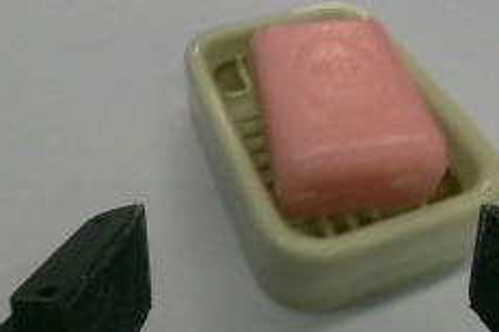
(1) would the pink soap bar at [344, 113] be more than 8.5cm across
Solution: No.
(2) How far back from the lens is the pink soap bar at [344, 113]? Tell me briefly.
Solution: Roughly 14.6cm.
